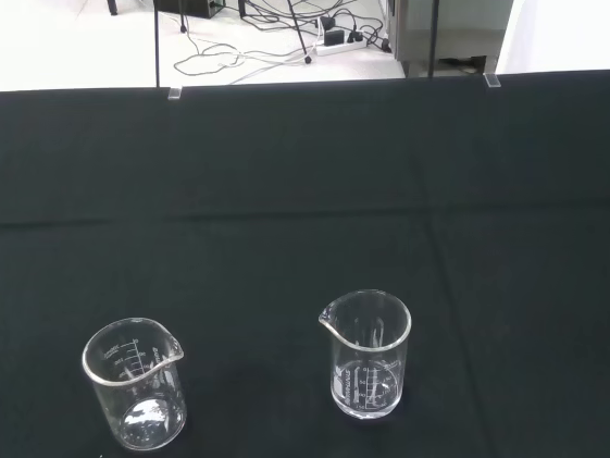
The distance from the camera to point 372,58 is 2612 millimeters.
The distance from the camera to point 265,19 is 2900 millimeters.
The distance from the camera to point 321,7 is 2979 millimeters.
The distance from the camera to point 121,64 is 2563 millimeters.
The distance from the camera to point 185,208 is 820 millimeters.
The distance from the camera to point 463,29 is 2294 millimeters.
